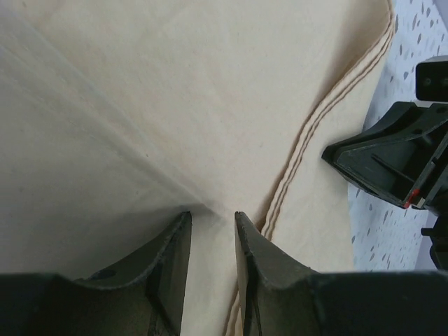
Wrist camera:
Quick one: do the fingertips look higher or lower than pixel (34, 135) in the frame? Lower.
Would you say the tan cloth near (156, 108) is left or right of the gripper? Left.
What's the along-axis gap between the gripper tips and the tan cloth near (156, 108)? 27mm.
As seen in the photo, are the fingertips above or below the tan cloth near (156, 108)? Below.
